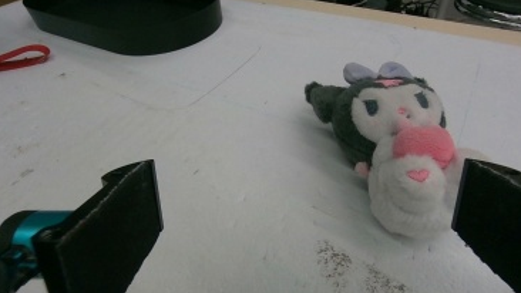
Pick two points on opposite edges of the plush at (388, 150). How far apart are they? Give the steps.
Real size ≈ 5.5 cm
Edge pixels: (355, 170), (444, 119)
Size in the image = √((444 − 355)² + (170 − 119)²) = 103 px
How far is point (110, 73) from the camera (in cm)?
31.6
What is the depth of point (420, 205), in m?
0.134
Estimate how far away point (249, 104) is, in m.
0.261
